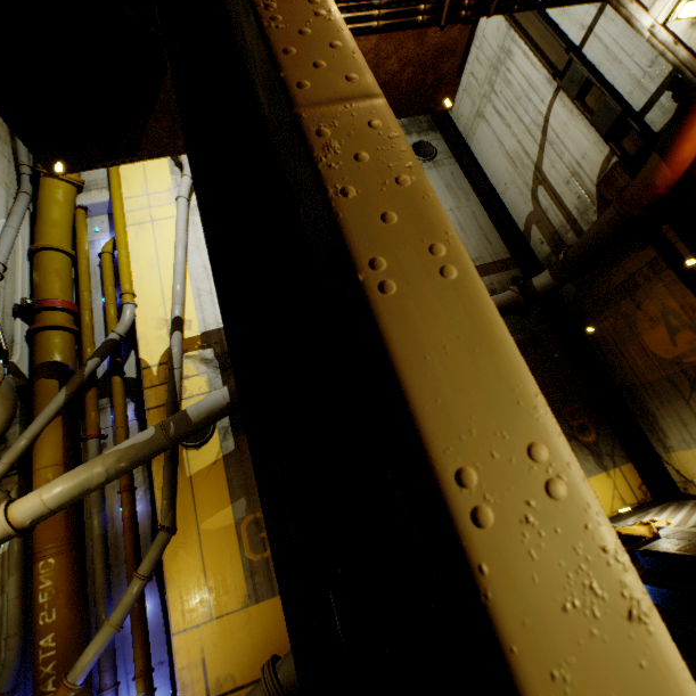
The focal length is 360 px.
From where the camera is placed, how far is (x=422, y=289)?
0.73 meters

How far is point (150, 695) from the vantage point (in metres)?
5.86

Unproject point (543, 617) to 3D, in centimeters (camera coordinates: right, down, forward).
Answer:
(28, 39, 52)

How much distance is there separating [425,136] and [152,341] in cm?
980

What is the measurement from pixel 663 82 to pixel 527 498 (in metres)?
7.94

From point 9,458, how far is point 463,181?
1238 centimetres

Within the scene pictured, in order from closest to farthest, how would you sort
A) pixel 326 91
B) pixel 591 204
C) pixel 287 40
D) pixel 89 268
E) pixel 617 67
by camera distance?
pixel 326 91
pixel 287 40
pixel 617 67
pixel 591 204
pixel 89 268

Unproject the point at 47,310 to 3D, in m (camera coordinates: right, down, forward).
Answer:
(-6.62, -0.82, 8.09)

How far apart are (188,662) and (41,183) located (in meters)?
10.8

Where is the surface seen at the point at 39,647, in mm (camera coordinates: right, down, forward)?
(-4904, 4770, 5777)

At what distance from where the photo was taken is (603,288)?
7.45 m

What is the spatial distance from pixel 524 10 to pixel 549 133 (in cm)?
347

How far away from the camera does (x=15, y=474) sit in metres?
6.96

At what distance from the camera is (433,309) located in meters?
0.72

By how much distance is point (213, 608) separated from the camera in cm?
628

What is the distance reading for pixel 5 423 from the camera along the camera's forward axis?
677 cm

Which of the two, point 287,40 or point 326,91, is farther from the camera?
point 287,40

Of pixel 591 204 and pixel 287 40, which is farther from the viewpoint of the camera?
pixel 591 204

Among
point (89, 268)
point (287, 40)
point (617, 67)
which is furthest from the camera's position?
point (89, 268)

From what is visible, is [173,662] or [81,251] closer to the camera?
[173,662]

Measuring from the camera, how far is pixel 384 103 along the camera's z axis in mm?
953

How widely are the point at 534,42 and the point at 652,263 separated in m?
5.07

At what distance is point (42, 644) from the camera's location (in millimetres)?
5785
